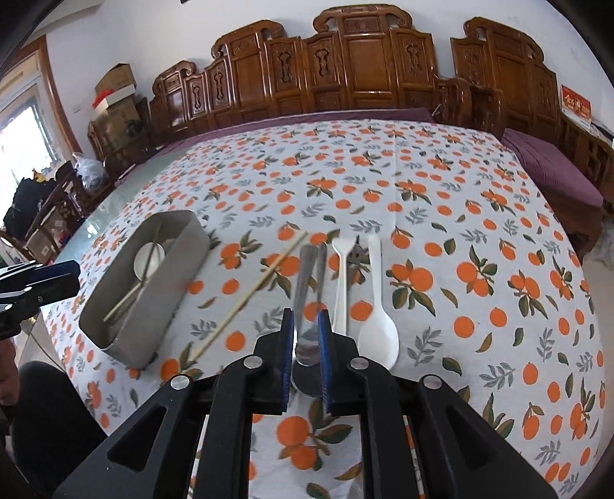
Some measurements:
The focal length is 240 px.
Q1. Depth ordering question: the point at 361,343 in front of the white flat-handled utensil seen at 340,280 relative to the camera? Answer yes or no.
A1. Yes

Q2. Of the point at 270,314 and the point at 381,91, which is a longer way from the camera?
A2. The point at 381,91

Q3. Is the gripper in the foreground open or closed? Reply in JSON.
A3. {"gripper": "open"}

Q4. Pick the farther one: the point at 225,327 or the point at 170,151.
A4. The point at 170,151

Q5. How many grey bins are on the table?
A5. There is one grey bin on the table.

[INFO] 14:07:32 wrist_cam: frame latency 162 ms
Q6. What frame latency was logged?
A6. 162 ms

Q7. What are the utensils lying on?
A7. They are on a table covered with a white cloth patterned with oranges and leaves.

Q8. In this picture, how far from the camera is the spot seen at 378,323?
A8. 189 millimetres

